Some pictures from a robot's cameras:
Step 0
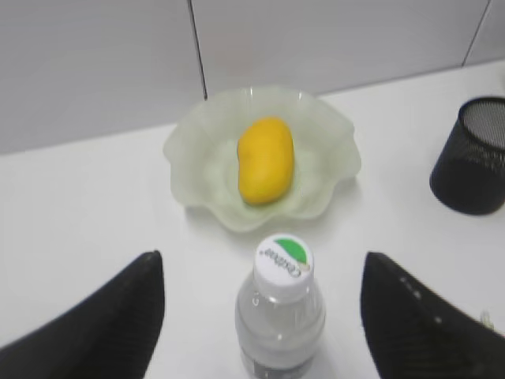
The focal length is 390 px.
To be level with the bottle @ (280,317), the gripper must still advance eight centimetres.
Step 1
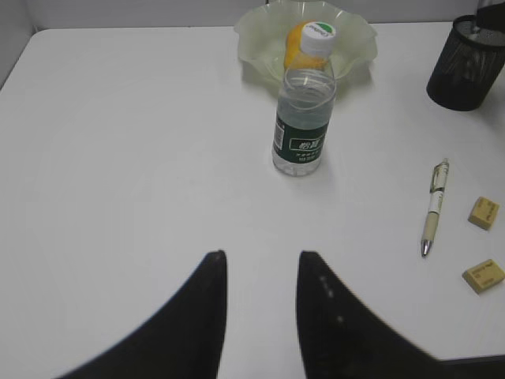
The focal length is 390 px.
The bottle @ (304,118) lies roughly twenty-nine centimetres from the fingertips.
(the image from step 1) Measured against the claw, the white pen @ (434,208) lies right.
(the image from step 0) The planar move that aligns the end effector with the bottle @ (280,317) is one centimetre right and eight centimetres down.
